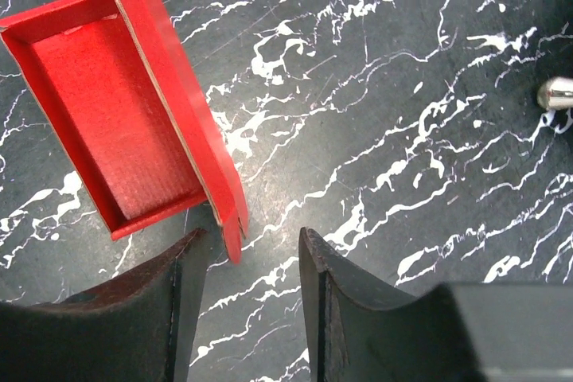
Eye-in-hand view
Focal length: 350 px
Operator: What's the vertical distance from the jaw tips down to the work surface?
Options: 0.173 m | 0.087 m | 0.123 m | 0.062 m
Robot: 0.087 m
